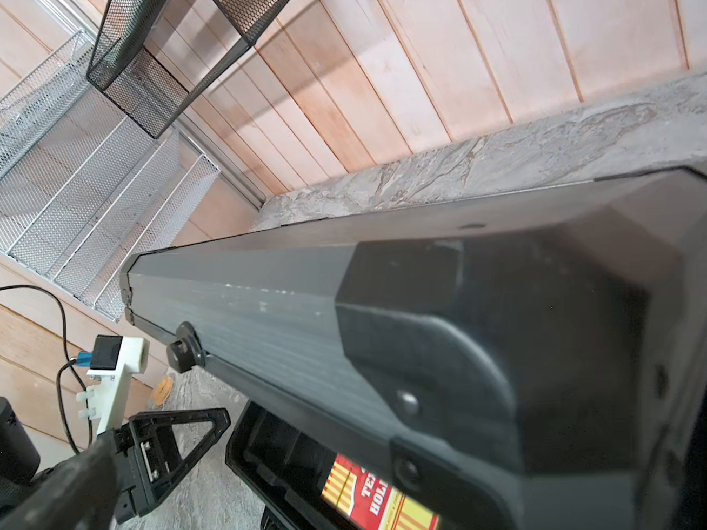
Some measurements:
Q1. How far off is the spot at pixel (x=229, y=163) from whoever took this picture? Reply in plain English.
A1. Around 750mm.

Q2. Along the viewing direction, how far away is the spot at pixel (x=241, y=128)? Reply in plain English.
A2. 684mm, roughly.

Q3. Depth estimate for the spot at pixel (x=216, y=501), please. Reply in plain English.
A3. I'd say 395mm.

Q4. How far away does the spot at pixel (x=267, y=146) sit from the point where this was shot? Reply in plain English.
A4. Roughly 698mm.

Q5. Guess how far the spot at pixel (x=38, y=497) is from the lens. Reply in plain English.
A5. The camera is 58mm from the spot at pixel (x=38, y=497).

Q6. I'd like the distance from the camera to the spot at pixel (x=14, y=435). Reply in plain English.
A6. Close to 235mm.

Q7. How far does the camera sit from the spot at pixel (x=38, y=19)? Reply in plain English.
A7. About 517mm from the camera.

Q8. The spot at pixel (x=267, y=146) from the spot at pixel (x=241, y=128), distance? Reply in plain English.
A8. roughly 61mm

